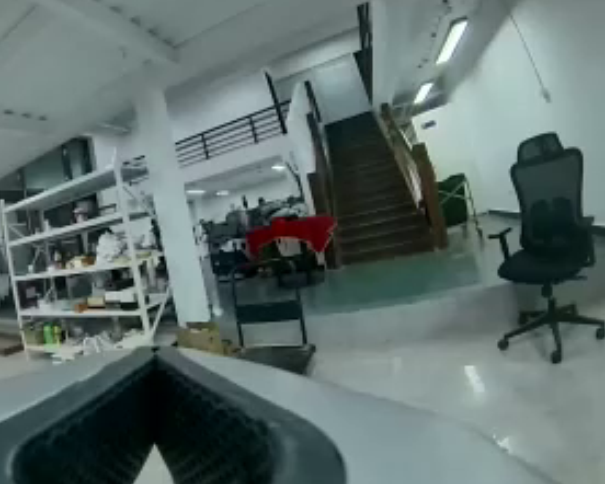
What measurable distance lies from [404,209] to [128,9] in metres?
4.53

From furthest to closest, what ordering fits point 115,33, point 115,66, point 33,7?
point 115,66 > point 115,33 > point 33,7

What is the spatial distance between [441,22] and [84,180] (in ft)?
15.09

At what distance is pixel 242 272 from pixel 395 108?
4018mm

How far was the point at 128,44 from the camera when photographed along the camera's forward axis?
1998 mm

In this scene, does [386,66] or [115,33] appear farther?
[386,66]

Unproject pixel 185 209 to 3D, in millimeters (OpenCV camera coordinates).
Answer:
(-1080, -297, 2989)

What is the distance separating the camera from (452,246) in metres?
4.42

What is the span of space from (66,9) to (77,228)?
1.92 metres

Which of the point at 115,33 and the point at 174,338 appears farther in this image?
the point at 174,338

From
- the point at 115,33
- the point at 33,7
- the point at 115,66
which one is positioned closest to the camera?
the point at 33,7

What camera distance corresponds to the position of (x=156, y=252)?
110.27 inches

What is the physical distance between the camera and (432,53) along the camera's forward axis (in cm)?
490.2

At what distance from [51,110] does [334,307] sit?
144.45 inches

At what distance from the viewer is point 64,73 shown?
2.23 m

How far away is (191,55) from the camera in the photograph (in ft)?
8.66

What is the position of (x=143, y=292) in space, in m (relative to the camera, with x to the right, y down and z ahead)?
(-1.311, 0.472, 2.620)

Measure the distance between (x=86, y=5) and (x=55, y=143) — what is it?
8.043ft

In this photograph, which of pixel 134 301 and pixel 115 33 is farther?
pixel 134 301

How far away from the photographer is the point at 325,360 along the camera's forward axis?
265.6 centimetres

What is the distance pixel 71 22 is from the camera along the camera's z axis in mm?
1660

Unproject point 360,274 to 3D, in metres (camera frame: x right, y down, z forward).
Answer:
(0.668, 0.377, 4.084)

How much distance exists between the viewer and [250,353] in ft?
8.33
